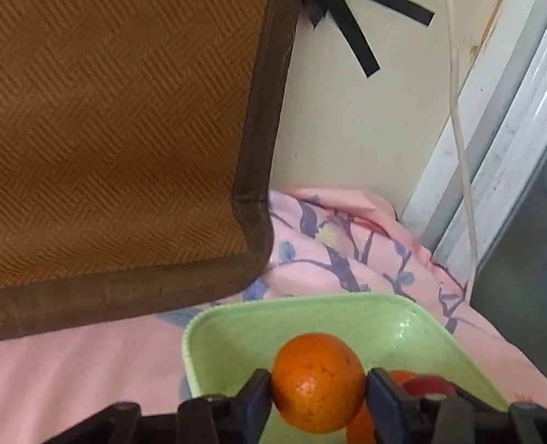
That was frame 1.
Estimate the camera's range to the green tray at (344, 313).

About 250 millimeters

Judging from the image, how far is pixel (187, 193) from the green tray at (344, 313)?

About 167 millimeters

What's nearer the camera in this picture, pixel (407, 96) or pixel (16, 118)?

Pixel (16, 118)

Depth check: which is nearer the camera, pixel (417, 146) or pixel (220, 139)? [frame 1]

Pixel (220, 139)

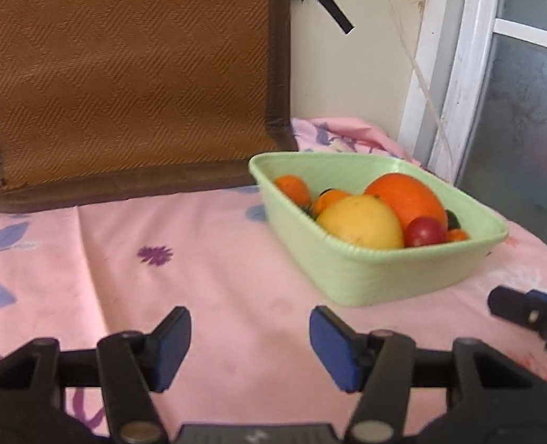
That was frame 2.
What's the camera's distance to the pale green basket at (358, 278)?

About 219 millimeters

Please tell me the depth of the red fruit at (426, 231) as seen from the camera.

About 227 millimeters

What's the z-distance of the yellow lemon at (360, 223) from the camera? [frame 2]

About 226 millimeters

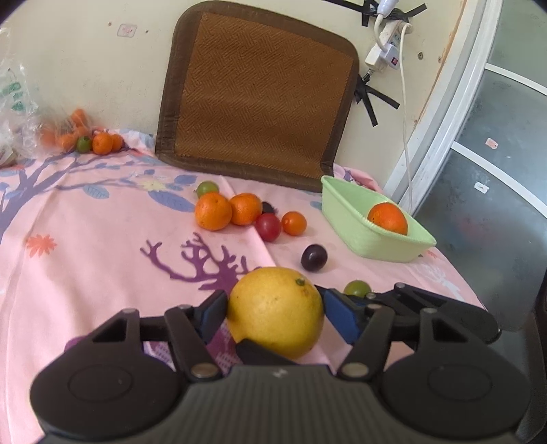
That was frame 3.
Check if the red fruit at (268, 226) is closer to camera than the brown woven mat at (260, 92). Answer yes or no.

Yes

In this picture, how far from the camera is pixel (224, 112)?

About 419 millimeters

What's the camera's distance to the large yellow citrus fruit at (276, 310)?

About 121 millimeters

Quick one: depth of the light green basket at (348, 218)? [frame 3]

About 323 millimeters

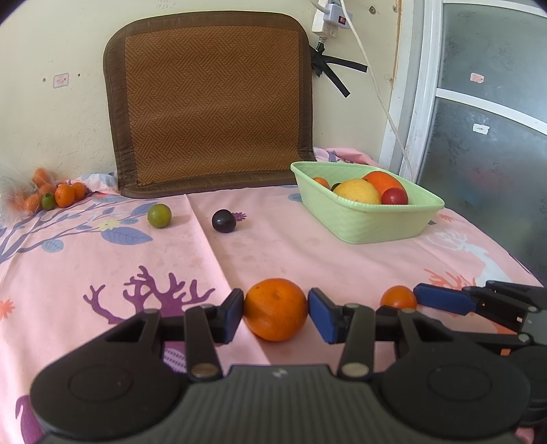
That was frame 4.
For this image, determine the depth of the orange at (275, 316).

About 131 millimeters

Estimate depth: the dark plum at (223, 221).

About 255 millimeters

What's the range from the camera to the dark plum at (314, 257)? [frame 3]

About 249 millimeters

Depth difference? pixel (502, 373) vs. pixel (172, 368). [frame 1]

About 60 millimeters

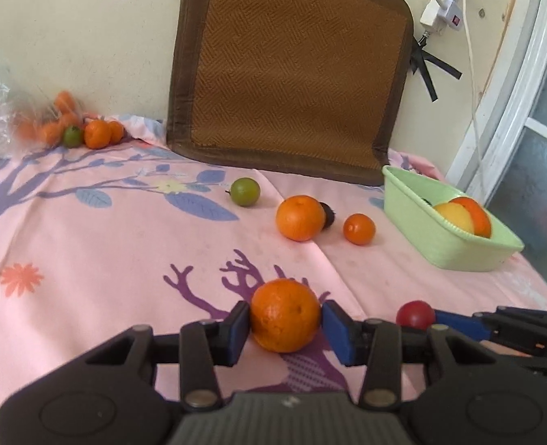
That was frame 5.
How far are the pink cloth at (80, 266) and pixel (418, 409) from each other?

About 187 millimeters

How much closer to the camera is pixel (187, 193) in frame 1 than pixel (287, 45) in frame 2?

107 millimeters

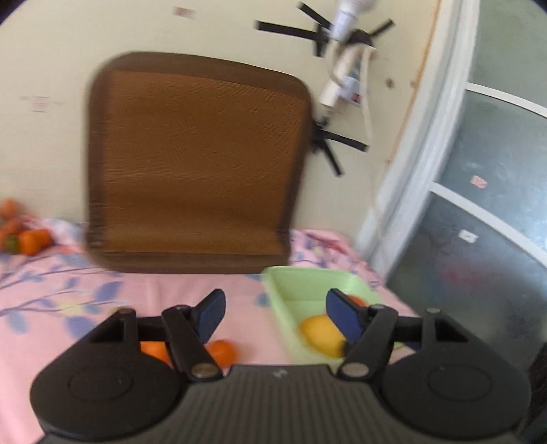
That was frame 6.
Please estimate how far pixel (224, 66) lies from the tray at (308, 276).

About 342 millimeters

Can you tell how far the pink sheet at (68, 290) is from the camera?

About 227 millimeters

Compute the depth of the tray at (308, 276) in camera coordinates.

About 371 millimeters

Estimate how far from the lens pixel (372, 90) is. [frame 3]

About 499 millimeters

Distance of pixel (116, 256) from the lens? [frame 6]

About 320 millimeters

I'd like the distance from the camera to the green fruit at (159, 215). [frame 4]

About 249 millimeters

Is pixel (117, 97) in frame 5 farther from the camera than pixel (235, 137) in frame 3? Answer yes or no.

No

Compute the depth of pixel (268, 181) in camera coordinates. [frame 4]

About 427 millimeters

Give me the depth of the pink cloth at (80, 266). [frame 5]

About 159 millimeters

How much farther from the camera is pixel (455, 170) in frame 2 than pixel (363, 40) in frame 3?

148 millimeters

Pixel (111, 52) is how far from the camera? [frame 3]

About 277 millimeters

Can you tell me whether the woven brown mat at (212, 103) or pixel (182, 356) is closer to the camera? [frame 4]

Pixel (182, 356)

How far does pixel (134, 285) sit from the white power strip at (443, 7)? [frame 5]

About 563 millimeters

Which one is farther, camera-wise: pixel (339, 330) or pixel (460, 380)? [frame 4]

Pixel (339, 330)

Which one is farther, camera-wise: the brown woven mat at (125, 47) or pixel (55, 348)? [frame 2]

The brown woven mat at (125, 47)

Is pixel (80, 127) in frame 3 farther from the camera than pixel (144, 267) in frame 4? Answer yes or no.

Yes

